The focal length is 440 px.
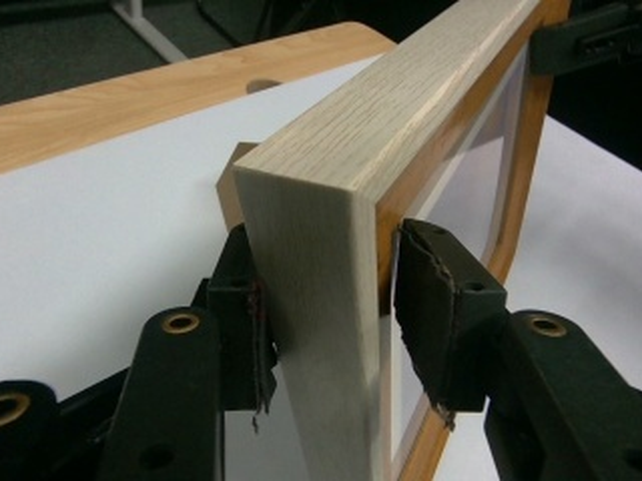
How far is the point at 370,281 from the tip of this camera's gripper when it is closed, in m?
0.036

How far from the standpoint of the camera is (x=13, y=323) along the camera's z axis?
0.706 feet

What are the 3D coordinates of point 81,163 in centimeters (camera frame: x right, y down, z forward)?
(-16.9, -5.4, 29.6)

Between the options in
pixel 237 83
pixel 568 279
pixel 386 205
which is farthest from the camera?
pixel 237 83

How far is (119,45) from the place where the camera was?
148.8cm

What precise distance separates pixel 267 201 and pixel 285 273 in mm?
15

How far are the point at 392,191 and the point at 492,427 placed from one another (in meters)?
0.044

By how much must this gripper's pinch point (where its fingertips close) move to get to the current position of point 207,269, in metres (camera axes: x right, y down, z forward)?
(-0.074, 0.010, 0.153)

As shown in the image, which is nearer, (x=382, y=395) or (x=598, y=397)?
(x=598, y=397)

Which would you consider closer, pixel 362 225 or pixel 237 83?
pixel 362 225

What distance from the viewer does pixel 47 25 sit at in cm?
145.7

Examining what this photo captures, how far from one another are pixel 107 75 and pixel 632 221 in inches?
57.32

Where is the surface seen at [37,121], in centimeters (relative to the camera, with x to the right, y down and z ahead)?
(-22.8, -9.6, 33.6)

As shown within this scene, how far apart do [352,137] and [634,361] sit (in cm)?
32.6

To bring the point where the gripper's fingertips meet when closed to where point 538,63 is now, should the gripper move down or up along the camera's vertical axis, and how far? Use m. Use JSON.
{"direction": "up", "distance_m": 0.095}

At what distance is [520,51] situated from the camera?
201mm

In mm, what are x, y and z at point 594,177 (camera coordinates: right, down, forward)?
(279, -65, 459)

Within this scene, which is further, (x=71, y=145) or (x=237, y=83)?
(x=237, y=83)

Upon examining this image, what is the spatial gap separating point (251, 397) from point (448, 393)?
0.117 feet

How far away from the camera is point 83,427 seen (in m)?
0.060

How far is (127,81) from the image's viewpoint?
0.399 m

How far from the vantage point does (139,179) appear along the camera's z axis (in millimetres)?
300

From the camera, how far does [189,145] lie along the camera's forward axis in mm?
336

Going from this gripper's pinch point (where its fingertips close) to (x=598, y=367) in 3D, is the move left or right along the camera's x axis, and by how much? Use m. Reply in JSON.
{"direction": "right", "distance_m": 0.035}

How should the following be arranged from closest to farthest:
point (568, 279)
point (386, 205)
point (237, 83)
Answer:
point (386, 205) < point (568, 279) < point (237, 83)

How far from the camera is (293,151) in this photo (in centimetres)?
7.9

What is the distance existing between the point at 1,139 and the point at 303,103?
25.3 cm
